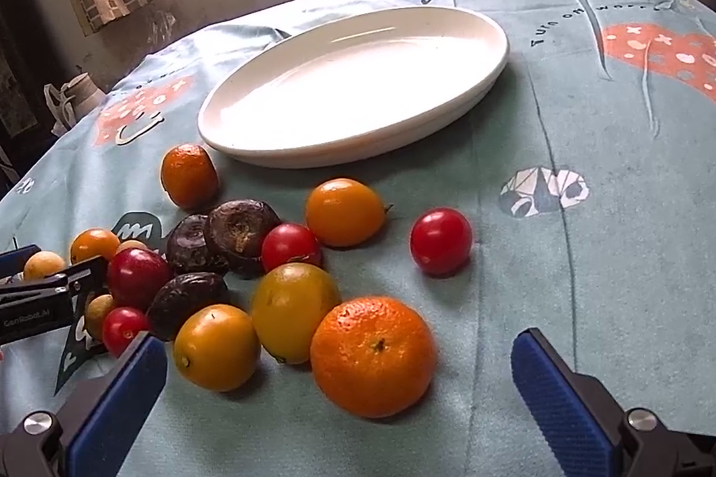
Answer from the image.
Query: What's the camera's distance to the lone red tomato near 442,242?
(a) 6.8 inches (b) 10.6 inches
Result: (a) 6.8 inches
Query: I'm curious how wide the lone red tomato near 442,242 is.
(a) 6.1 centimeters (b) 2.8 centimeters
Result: (b) 2.8 centimeters
